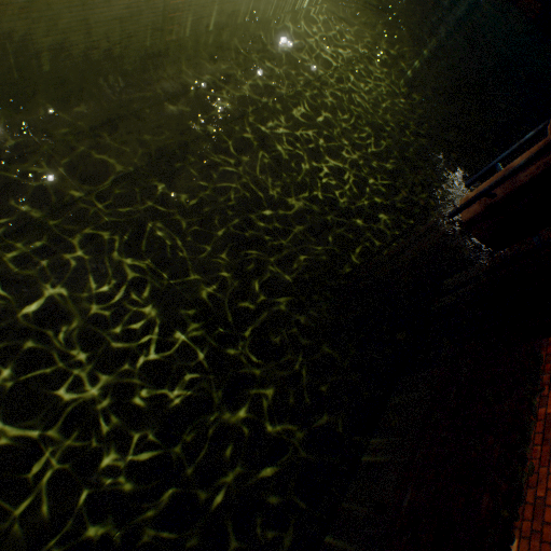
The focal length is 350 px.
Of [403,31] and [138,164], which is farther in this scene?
[403,31]

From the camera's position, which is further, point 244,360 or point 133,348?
point 244,360

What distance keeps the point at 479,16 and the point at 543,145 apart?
15.6m

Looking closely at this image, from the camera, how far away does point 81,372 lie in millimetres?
6187

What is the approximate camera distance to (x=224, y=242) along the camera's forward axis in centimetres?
836

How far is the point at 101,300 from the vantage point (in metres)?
6.76

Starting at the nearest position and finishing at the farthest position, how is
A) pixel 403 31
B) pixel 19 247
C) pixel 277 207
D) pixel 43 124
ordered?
pixel 19 247 → pixel 43 124 → pixel 277 207 → pixel 403 31

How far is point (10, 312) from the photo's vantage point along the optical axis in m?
6.13

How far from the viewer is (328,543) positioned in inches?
212

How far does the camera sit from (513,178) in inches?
176

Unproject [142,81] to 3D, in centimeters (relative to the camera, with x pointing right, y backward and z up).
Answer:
(-337, -854, 495)

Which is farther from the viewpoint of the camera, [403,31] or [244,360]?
[403,31]

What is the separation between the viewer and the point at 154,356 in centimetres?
672

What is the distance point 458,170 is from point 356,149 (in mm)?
4368

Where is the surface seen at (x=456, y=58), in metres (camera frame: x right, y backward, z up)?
(8.75, -15.80, 10.49)

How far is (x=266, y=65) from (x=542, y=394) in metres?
11.7

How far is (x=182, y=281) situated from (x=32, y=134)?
4256 millimetres

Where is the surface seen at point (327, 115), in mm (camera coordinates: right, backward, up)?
(1893, -12197, 5849)

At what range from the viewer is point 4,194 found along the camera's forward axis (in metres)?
6.55

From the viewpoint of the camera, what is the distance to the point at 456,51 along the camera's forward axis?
15615 millimetres

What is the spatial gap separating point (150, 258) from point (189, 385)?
8.86 ft

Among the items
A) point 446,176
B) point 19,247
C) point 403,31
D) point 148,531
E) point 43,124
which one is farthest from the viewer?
point 403,31

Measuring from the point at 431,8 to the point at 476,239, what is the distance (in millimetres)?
15025
